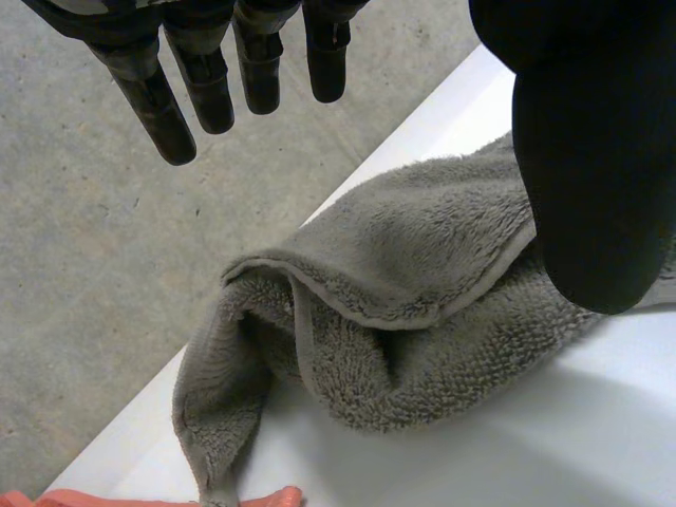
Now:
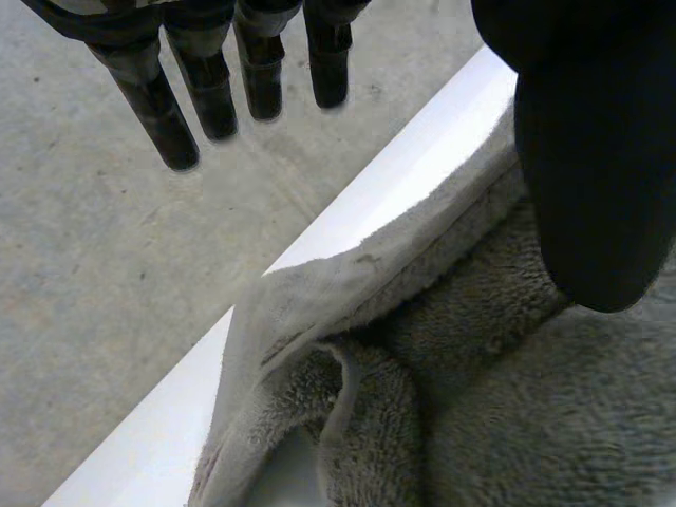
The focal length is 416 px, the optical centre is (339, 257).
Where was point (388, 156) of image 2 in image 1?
[437, 100]
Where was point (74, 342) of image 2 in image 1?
[135, 273]
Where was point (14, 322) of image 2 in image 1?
[81, 251]
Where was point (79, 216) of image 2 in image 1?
[138, 150]
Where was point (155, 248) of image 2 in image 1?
[210, 186]
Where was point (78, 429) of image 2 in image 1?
[140, 355]
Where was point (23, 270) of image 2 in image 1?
[88, 202]
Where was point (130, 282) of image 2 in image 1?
[186, 218]
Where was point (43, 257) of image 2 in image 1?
[106, 189]
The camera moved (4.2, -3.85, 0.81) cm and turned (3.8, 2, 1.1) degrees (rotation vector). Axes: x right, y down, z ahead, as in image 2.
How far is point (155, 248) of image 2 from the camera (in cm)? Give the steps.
Match in image 1: (210, 186)
Lens distortion: small
Without the rotation = (210, 186) rotated by (-3.8, -2, -1.1) degrees = (194, 216)
Shift in x = 194 - 155 = 39 px
Pixels from centre = 194 - 339 = -145 px
Depth = (focal length * move right - pixels from centre * move ahead) / shift = (416 * 4.2 - (-145) * 0.81) / 39 = (1747.2 - (-117.45)) / 39 = 1864.65 / 39 = 47.8 cm
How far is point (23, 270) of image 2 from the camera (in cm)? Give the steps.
Match in image 1: (88, 202)
Lens distortion: small
Without the rotation = (88, 202) rotated by (-3.8, -2, -1.1) degrees = (69, 234)
Shift in x = 69 - 23 = 46 px
Pixels from centre = 69 - 339 = -270 px
Depth = (focal length * move right - pixels from centre * move ahead) / shift = (416 * 4.2 - (-270) * 0.81) / 46 = (1747.2 - (-218.7)) / 46 = 1965.9 / 46 = 42.7 cm
